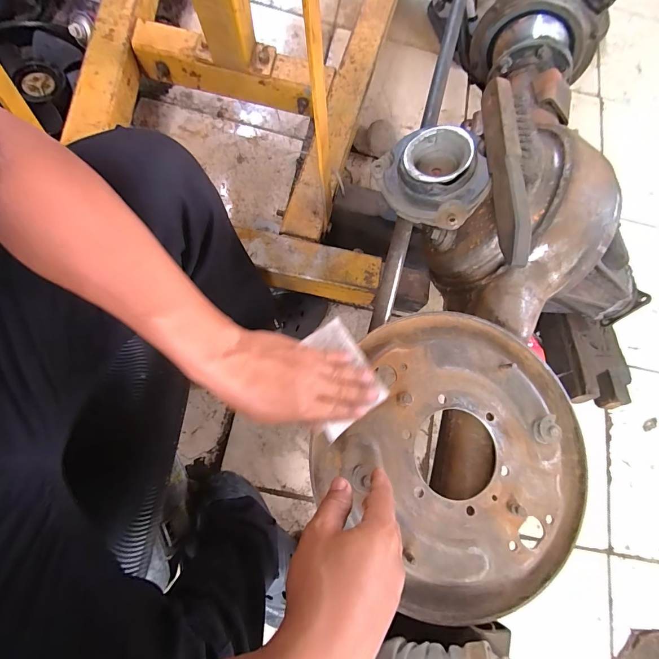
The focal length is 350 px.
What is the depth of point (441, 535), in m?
0.343
